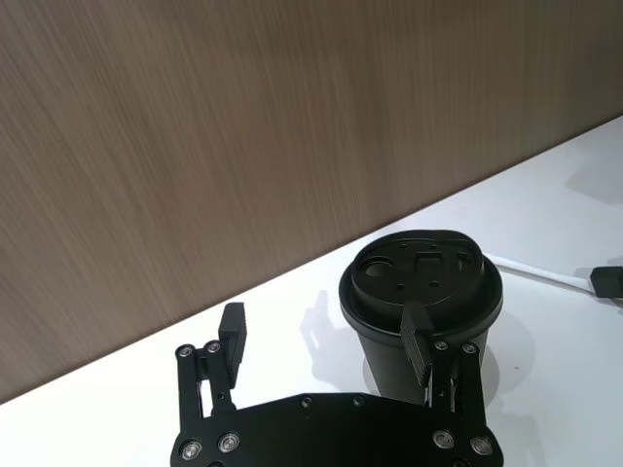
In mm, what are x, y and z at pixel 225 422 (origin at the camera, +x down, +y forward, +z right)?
(57, 112, -26)

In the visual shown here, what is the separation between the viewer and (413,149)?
1.416 feet

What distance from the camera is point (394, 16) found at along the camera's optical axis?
1.203 ft

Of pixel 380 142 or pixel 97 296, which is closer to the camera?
pixel 97 296

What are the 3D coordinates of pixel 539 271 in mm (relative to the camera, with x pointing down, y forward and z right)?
(42, 359, 214)

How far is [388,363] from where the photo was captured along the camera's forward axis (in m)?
0.21

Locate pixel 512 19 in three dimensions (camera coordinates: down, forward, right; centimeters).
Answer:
(-23.3, 42.5, 22.3)

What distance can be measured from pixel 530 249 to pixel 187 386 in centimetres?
37.8

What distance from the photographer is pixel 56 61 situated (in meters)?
0.27

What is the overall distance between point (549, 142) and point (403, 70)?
29.4 cm

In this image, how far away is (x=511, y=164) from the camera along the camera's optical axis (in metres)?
0.53

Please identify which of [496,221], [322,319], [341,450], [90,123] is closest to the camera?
[341,450]

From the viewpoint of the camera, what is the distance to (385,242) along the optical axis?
0.24 meters

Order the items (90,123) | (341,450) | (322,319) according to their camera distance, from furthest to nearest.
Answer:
(322,319), (90,123), (341,450)

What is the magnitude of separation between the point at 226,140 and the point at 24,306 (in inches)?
8.52

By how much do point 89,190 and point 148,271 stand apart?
0.287 ft

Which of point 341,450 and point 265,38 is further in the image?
point 265,38

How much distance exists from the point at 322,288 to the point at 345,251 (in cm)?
5.3

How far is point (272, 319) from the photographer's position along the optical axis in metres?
0.37

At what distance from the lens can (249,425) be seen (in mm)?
111

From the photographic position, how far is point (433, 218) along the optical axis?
46.1 centimetres

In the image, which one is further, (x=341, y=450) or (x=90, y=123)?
(x=90, y=123)

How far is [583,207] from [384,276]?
35.8cm
